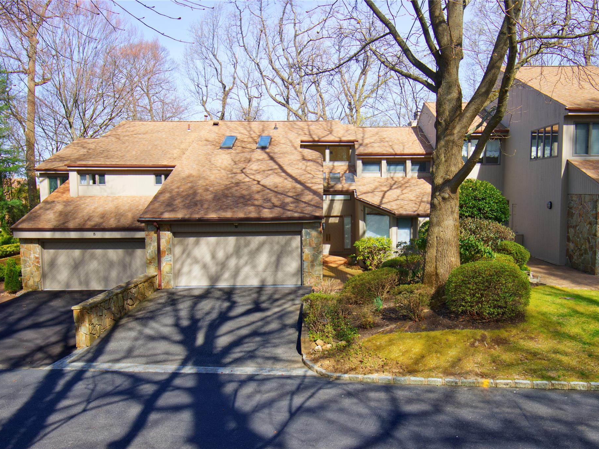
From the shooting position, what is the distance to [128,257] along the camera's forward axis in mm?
16475

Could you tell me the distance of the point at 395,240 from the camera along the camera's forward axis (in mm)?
17076

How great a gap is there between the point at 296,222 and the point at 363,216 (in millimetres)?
5466

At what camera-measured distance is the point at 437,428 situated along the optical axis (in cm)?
540

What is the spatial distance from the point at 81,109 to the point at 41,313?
19049mm

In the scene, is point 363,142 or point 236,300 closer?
point 236,300

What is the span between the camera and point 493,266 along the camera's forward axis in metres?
8.28

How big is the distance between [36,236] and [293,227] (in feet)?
33.2

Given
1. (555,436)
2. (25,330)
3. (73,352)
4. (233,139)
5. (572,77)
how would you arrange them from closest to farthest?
(555,436) < (73,352) < (25,330) < (572,77) < (233,139)

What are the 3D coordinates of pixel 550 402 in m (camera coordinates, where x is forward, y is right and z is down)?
(5.98, 3.60, 2.55)

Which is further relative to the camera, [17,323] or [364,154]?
[364,154]

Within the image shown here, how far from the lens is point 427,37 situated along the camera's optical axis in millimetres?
9439

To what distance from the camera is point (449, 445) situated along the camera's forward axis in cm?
501

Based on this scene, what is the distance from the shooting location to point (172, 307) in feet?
38.3

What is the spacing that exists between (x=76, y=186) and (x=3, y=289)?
16.9 ft

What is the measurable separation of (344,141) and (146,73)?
1840cm

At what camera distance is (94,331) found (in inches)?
392

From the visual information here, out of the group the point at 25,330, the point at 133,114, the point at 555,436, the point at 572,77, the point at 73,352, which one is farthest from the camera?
the point at 133,114

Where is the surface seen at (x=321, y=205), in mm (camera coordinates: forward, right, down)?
(13656, 712, -606)

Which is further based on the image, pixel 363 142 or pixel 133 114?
pixel 133 114

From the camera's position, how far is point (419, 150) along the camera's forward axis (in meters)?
20.0

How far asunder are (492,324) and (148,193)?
48.1ft

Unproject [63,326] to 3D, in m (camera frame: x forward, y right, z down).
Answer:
(12.00, -6.57, 2.85)
